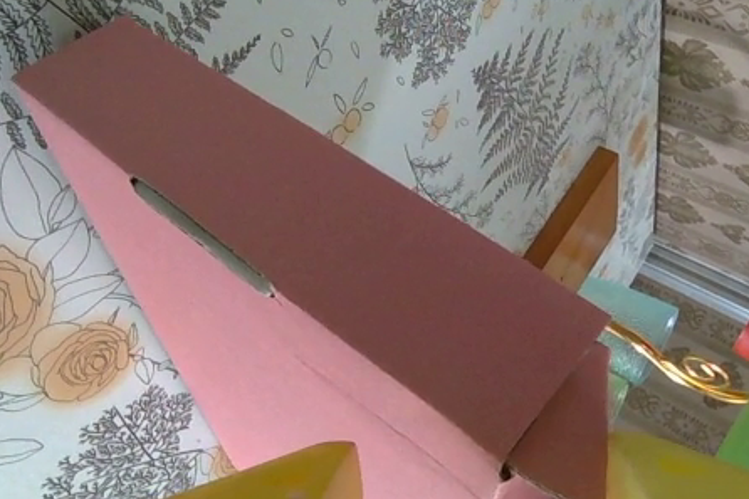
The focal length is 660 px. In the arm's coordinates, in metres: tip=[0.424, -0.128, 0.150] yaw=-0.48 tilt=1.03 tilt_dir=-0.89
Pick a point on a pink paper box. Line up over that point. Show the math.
Pink paper box: pixel (323, 306)
Where the gripper would land: (291, 353)
Offset right in the picture: about 0.003 m
Offset up in the picture: about 0.013 m
Picture right, in the arm's axes = (cos(yaw), sin(yaw)) = (cos(-0.48), sin(-0.48)) = (0.887, -0.462)
Picture up, in the arm's axes = (-sin(yaw), cos(yaw)) = (0.462, 0.887)
Move = offset right * picture right + offset up * picture up = 0.003 * (0.887, -0.462) + 0.013 * (0.462, 0.887) = (0.009, 0.010) m
New position = tip + move = (0.424, -0.128) + (0.009, 0.010) = (0.433, -0.118) m
Distance to move = sqrt(0.009^2 + 0.010^2) = 0.013 m
Already lined up (within 0.02 m)? 0.013 < 0.02, so yes
